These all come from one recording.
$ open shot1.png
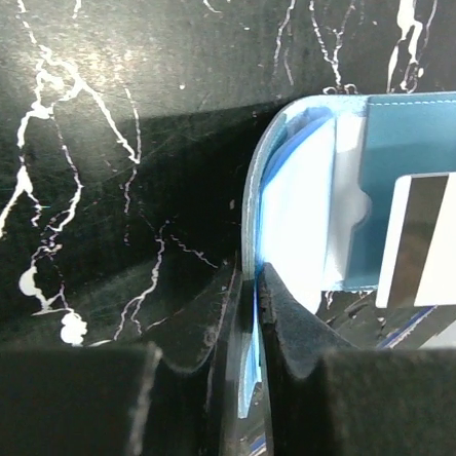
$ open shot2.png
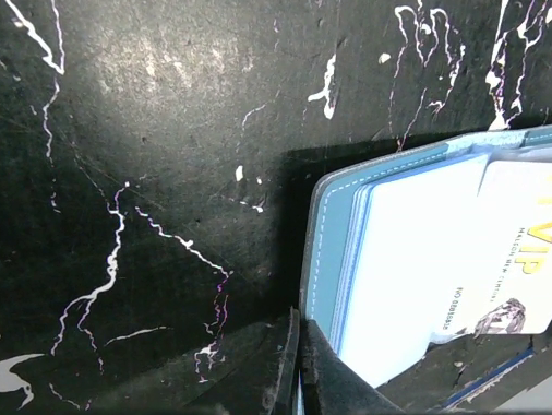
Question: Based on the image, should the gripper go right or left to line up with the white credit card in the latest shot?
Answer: right

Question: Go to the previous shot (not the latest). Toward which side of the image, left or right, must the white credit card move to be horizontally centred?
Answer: left

